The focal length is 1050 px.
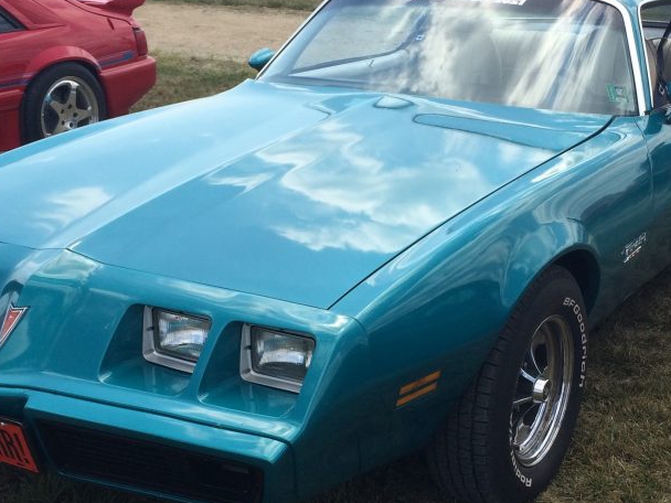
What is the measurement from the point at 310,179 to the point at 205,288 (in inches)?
26.4

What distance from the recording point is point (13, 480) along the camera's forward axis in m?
3.06

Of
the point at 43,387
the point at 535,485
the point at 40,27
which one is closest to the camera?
the point at 43,387

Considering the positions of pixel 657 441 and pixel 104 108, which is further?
pixel 104 108

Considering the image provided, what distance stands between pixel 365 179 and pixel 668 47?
246cm

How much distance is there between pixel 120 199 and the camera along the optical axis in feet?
9.45

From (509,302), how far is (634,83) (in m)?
1.38

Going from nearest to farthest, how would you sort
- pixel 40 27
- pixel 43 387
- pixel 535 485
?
pixel 43 387 < pixel 535 485 < pixel 40 27

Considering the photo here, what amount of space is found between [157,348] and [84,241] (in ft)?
1.23

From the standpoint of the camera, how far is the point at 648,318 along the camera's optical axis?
14.1ft

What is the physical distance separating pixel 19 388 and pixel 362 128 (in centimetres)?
145

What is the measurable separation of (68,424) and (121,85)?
4461 millimetres

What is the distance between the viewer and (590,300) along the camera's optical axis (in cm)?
326

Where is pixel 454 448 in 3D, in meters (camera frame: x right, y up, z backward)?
(0.30, -0.51, -2.73)

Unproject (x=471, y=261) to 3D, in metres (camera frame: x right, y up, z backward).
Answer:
(0.33, -0.03, -2.61)

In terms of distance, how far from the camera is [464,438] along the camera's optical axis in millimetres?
2705

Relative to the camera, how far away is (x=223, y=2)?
1341cm

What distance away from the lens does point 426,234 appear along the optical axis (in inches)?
103

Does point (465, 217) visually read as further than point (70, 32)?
No

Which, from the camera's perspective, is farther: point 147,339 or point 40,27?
point 40,27

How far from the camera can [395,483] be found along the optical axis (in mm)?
3056

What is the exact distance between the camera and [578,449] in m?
3.28

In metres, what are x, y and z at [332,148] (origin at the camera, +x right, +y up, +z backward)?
(-0.01, 0.31, -3.21)
